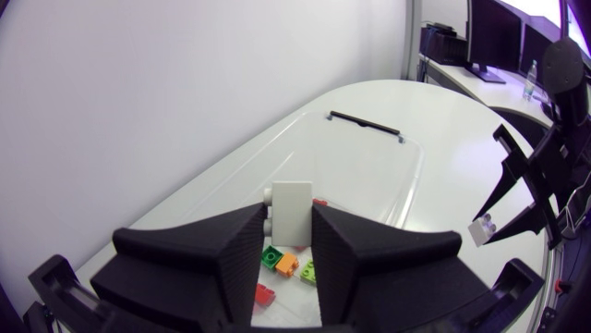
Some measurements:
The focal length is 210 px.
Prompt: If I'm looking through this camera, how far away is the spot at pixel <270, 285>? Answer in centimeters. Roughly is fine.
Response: I'd estimate 28 cm.

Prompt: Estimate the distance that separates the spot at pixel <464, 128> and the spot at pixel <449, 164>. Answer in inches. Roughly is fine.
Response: Approximately 9 in.

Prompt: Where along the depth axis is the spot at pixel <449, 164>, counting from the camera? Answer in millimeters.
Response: The spot at pixel <449, 164> sits about 408 mm away.

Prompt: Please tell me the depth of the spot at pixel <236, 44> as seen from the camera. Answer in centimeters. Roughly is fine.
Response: Depth: 44 cm.

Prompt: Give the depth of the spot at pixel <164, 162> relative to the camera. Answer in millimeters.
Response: Depth: 431 mm.

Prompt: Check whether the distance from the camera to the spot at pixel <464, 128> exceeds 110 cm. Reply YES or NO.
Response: NO

